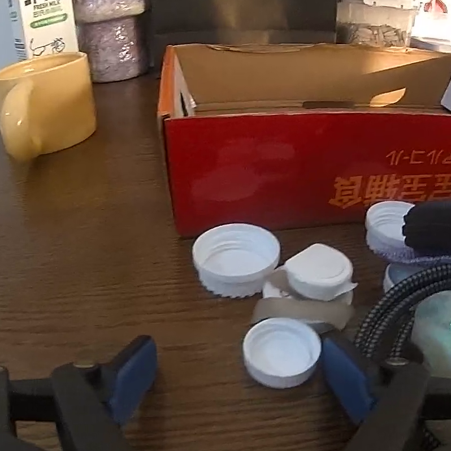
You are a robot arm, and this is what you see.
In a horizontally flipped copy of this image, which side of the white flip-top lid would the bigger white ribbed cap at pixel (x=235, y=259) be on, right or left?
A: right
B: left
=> A
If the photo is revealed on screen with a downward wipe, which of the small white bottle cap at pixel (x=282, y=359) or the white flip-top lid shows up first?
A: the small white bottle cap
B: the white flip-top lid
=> B
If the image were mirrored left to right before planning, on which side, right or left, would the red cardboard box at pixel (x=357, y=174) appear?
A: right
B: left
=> B
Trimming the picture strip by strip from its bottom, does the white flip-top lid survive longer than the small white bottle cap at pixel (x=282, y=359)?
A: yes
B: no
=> A
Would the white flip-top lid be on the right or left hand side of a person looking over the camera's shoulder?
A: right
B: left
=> A
